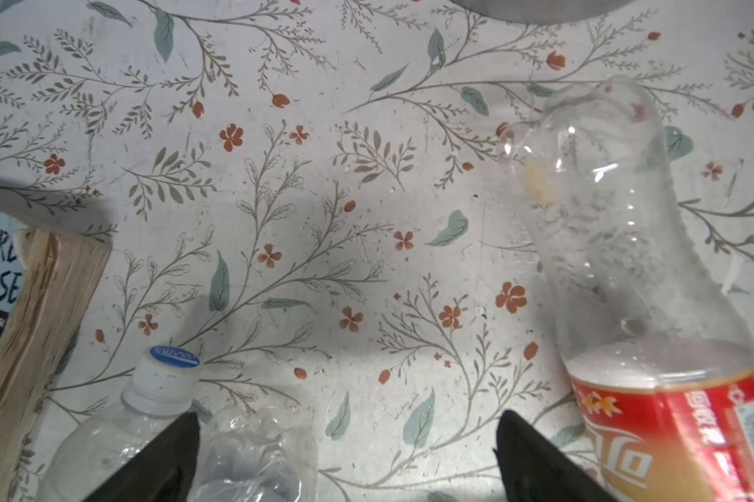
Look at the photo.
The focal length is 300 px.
To bring the book into the middle of the view after focusing on the bottle near [669, 381], should I tell the operator to pan right or left?
left
Suppose the photo is turned upside down. Does the bottle near [669, 381] end up nearer the bottom than the book?
no
Would tapping the book from the left move it closer to the middle of the image?
yes
Which is nearer to bumping into the bottom border of the picture: the bottle near [669, 381] or the book?
the bottle
Moving sideways at a steady speed, the bottle near [669, 381] would exit the picture slowest by heading which way, right or left?
left
